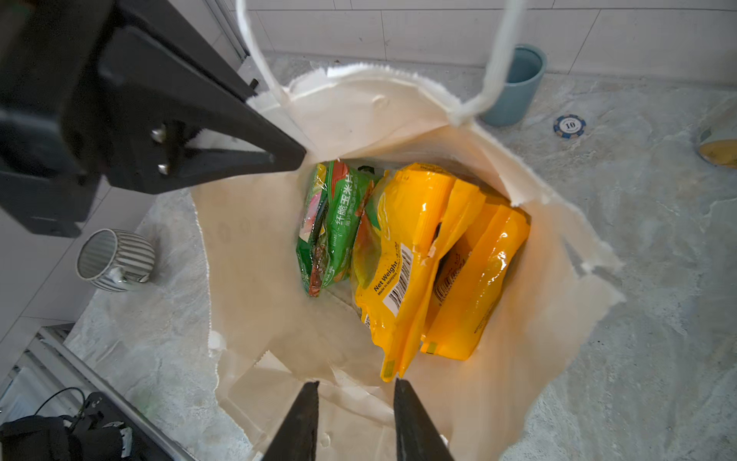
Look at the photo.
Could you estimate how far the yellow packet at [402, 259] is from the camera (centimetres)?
17.7

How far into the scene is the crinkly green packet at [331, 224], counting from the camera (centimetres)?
25.6

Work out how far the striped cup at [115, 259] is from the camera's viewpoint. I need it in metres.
0.423

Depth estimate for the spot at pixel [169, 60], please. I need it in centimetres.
9.2

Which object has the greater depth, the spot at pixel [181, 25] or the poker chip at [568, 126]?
poker chip at [568, 126]

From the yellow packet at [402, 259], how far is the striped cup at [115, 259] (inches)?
19.3

